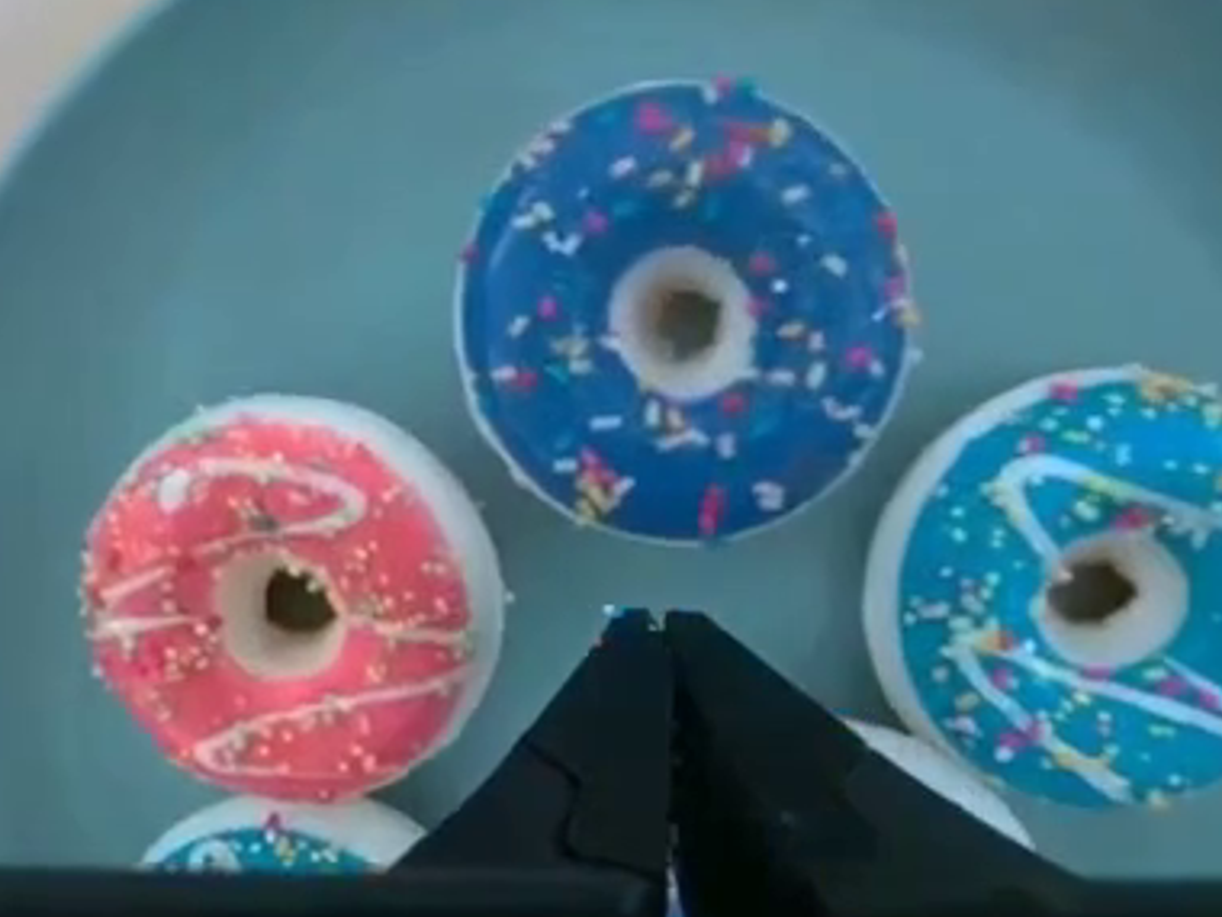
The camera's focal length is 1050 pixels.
On a mirror-reversed display of this view, which side of the dark blue donut @ (686, 165) would the white-edged blue donut @ (252, 834) show up on, right or left?
1) right 2) left
1
From this camera angle, which side of the dark blue donut @ (686, 165) should you avoid searching to find the white-edged blue donut @ (252, 834): left or right?
1) left 2) right
2
Which direction, right or left, would you tug the blue plate @ (1152, 191) to get it nearer the middle of the image?
1) right 2) left
2
Looking from the bottom of the picture upward, is the pink donut @ (294, 596) seen earlier than the white-edged blue donut @ (252, 834)?
1) no 2) yes
1
